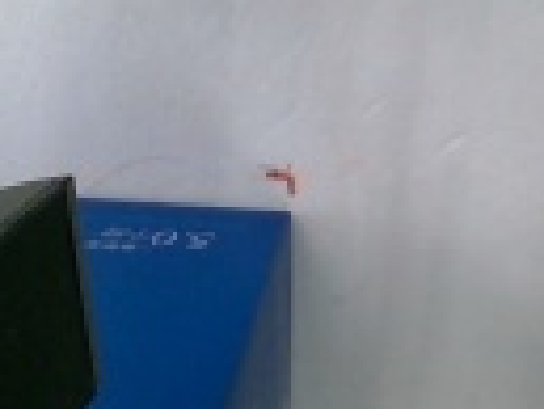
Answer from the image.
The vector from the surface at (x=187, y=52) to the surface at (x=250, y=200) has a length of 1.9 inches.
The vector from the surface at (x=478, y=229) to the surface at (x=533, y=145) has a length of 1.3 inches.
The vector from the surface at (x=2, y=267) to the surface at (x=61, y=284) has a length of 0.5 inches.
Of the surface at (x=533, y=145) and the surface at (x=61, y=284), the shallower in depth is the surface at (x=61, y=284).
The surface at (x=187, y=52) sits 11.1 inches from the camera.
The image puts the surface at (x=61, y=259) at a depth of 3.8 inches.
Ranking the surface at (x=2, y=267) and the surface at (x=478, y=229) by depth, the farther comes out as the surface at (x=478, y=229).
